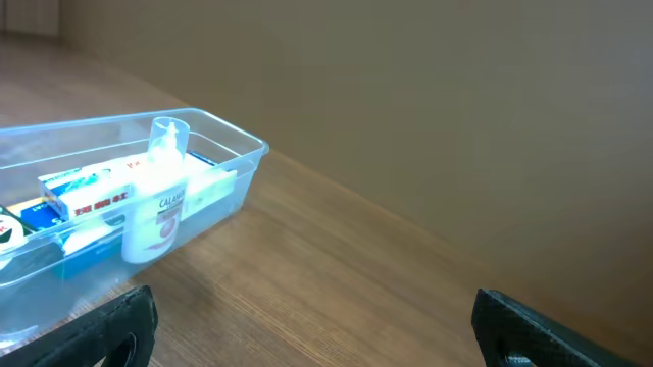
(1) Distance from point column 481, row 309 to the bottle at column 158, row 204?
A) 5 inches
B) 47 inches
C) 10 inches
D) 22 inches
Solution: C)
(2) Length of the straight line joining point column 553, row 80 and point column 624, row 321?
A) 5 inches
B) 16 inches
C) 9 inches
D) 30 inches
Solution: B)
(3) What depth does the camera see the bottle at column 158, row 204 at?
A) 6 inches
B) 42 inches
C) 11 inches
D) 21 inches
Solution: C)
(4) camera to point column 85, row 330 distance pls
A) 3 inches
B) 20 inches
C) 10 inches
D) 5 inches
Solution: A)
